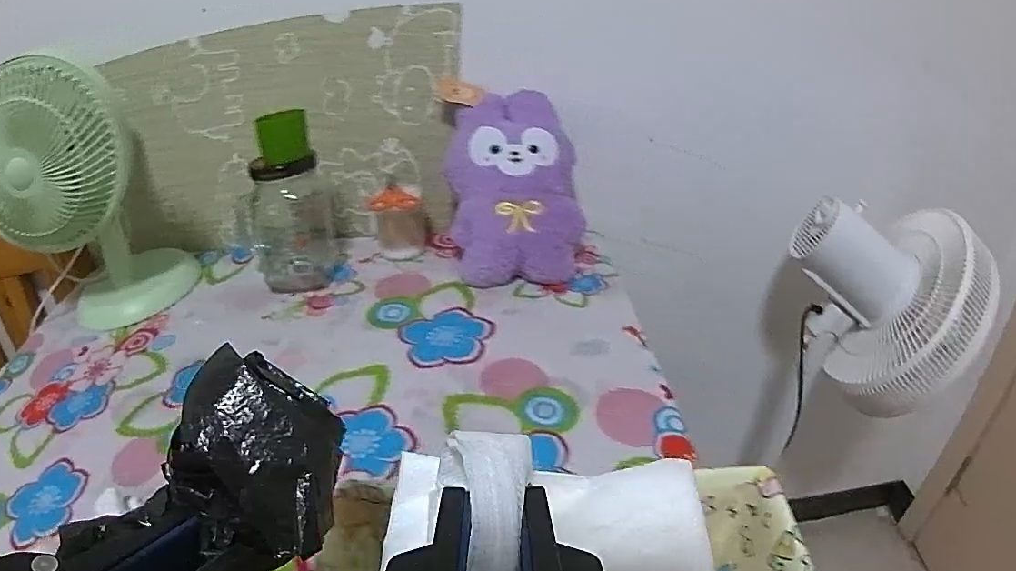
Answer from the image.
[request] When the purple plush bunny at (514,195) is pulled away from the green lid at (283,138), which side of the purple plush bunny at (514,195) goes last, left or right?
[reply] Left.
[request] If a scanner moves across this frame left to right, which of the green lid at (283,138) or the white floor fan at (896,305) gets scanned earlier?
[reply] The green lid.
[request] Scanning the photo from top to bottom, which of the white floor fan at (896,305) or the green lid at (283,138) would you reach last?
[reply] The white floor fan.
